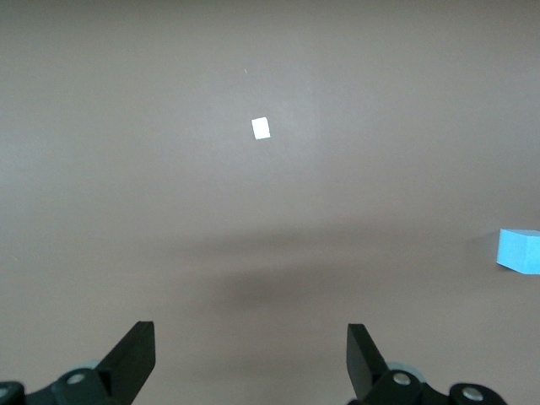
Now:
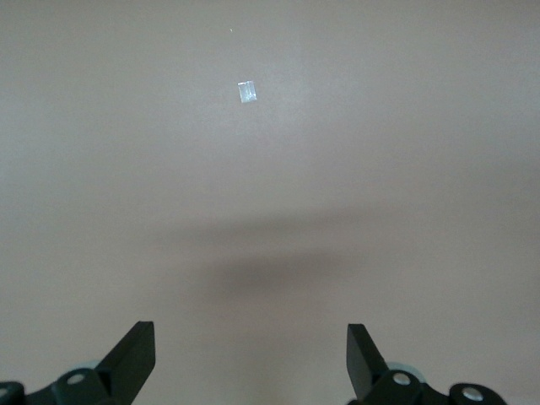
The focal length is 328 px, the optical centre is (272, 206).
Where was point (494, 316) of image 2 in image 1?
[509, 349]
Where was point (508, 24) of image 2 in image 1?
[511, 65]
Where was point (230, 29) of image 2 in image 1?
[245, 70]
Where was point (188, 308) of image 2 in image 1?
[200, 338]
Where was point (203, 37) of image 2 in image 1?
[219, 77]
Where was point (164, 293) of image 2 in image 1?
[177, 323]
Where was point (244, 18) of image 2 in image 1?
[258, 59]
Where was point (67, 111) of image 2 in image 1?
[87, 146]
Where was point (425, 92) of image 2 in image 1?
[433, 128]
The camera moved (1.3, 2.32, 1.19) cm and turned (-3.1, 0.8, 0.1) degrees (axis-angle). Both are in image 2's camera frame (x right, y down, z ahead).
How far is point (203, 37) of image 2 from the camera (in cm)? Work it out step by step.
Same point in image 1: (219, 77)
Lens distortion: small
Without the rotation = (219, 77) rotated by (3.1, -0.8, -0.1) degrees = (213, 56)
Shift in y = 56 - 37 = 19 px
Pixels from centre = 56 - 206 = -150 px
Depth = (focal length · move down - pixels from centre · move ahead) / shift = (328 · 2.32 - (-150) · 1.19) / 19 = (760.96 - (-178.5)) / 19 = 939.46 / 19 = 49.4 cm
